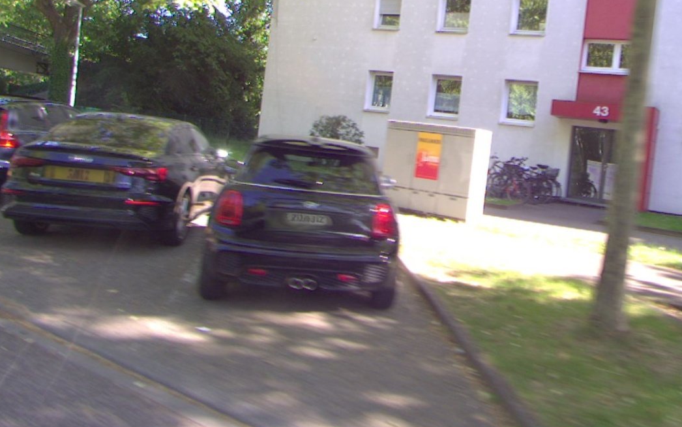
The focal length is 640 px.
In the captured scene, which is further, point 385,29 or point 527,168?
point 385,29

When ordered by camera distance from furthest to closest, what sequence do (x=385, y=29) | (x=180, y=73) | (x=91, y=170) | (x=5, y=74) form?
(x=5, y=74) > (x=180, y=73) > (x=385, y=29) > (x=91, y=170)

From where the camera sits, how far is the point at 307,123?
23985 mm

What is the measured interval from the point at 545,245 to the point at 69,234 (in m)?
6.58

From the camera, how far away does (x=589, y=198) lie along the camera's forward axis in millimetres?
18416

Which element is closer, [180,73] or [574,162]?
[574,162]

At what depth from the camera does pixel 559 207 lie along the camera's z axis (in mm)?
16736

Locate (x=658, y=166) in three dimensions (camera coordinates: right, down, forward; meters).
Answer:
(8.96, -1.25, 17.00)

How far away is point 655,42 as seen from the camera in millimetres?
4667

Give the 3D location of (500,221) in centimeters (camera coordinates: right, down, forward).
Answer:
(317, 16, 1250)

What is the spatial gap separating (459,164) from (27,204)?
6900 millimetres

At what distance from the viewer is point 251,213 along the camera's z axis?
5387mm

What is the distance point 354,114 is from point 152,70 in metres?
18.1

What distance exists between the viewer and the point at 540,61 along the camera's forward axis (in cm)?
1888

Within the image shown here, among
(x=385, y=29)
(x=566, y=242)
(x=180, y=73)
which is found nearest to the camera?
(x=566, y=242)

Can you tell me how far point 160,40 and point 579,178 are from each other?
2720cm

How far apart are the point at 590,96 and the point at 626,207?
578 inches

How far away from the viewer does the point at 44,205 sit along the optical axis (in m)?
7.21

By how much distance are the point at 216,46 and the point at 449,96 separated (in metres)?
18.3

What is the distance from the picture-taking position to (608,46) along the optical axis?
19.9 meters

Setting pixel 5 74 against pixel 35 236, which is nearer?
pixel 35 236

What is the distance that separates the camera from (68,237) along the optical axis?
802 cm

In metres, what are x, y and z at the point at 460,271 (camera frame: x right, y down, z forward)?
(1.42, 0.66, 7.54)
